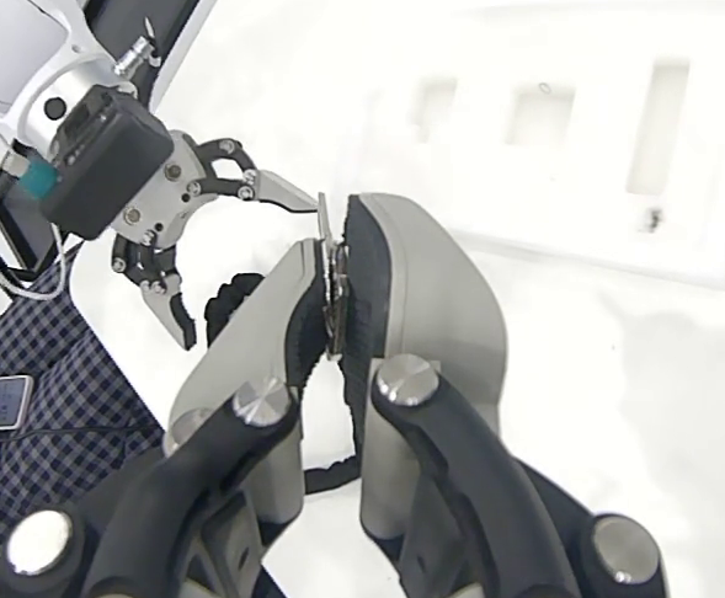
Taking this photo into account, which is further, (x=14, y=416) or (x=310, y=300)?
(x=14, y=416)

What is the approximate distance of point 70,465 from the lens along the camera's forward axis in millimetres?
794

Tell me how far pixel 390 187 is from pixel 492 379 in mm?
427

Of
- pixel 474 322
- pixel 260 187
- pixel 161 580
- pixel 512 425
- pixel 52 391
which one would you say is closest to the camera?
pixel 161 580

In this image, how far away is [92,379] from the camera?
78.2cm

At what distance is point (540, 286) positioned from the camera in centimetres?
45.4

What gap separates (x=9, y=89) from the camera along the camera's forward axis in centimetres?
34.8

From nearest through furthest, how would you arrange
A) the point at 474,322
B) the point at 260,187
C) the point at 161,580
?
1. the point at 161,580
2. the point at 474,322
3. the point at 260,187

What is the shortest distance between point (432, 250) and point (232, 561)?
58 millimetres

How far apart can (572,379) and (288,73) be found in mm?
420

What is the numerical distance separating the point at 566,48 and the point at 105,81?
33.5cm

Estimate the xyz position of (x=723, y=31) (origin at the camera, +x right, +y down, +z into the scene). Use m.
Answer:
(0.246, -0.182, 0.377)

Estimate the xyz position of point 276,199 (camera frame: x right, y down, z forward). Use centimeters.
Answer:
(-6.0, -6.7, 39.1)

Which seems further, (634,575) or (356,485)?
(356,485)

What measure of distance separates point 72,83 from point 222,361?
32.5 centimetres

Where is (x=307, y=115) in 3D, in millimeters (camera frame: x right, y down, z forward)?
(-60, -189, 589)

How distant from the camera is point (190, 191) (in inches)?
14.34

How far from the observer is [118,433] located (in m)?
0.796

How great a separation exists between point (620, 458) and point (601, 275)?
0.421ft

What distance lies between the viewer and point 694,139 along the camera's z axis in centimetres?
38.0

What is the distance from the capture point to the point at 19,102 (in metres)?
0.349

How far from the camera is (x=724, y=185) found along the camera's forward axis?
14.46 inches
